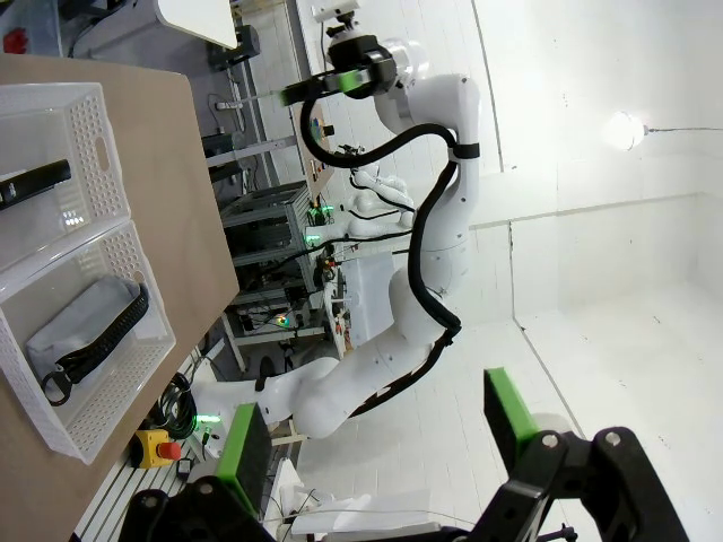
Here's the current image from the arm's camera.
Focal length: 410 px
Q: Please verify whether the lens is less than 0.6 metres from the stapler at x=33, y=183.
(a) Yes (b) No
A: (a)
Q: Is it the case that the point at x=175, y=368 lies farther from the camera than the pouch at x=78, y=334?
(a) No (b) Yes
A: (b)
Q: Distance, the point at x=585, y=96 to the pouch at x=78, y=334?
(a) 6.84 metres (b) 2.67 metres (c) 4.28 metres
A: (c)
Q: Which sits in front relative to the camera, the point at x=524, y=46 or the point at x=638, y=390?
(a) the point at x=524, y=46 (b) the point at x=638, y=390
A: (b)
Q: Estimate the camera's range to the point at x=333, y=241.
(a) 1.39 metres (b) 2.62 metres (c) 0.74 metres
A: (b)
Q: What is the distance between the camera and the point at x=247, y=258?
(a) 2.58 metres (b) 4.30 metres
A: (a)
Q: The point at x=175, y=368 to the stapler at x=33, y=183, how far?
(a) 0.45 metres (b) 0.26 metres
A: (a)
